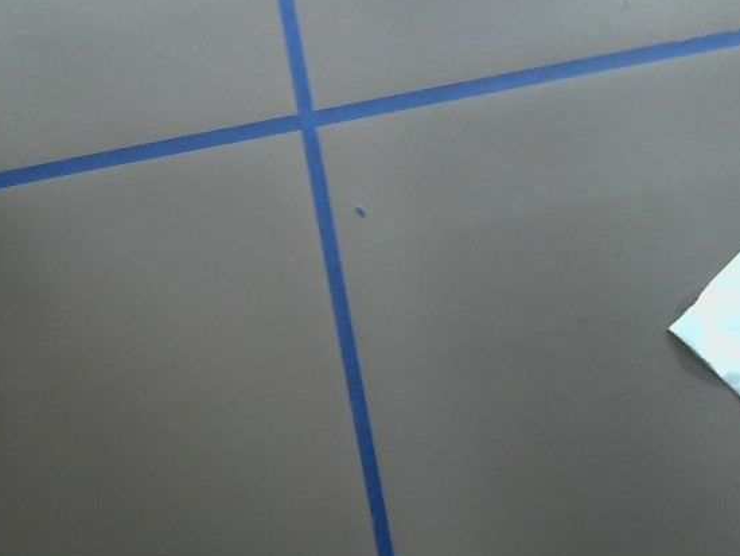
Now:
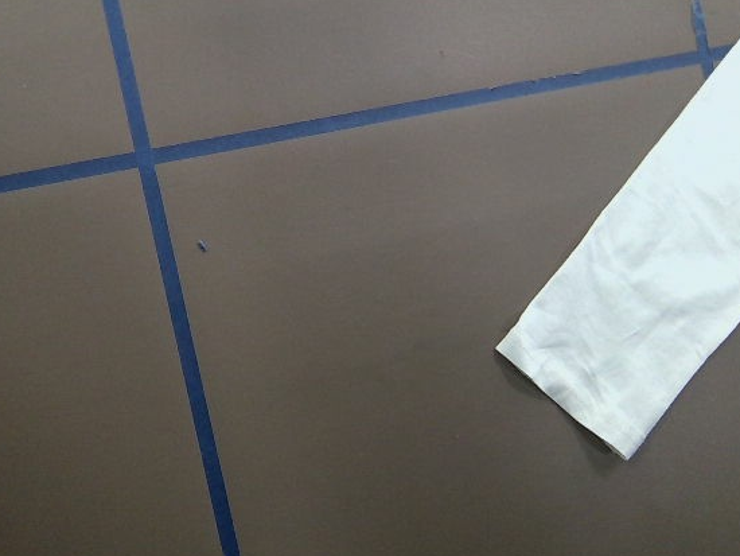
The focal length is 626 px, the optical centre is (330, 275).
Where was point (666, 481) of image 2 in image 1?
out of view
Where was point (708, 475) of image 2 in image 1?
out of view
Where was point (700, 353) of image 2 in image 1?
out of view
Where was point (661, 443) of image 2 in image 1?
out of view
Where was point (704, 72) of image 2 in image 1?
out of view
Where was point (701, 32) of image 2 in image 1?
out of view
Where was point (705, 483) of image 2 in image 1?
out of view
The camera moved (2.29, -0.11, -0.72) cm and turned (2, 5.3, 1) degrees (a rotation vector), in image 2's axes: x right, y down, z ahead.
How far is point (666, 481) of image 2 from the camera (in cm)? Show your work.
Match in image 1: out of view, so can't triangulate
Depth ≈ 42.7 cm
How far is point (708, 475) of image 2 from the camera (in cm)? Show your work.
Match in image 1: out of view, so can't triangulate
Depth ≈ 43.1 cm
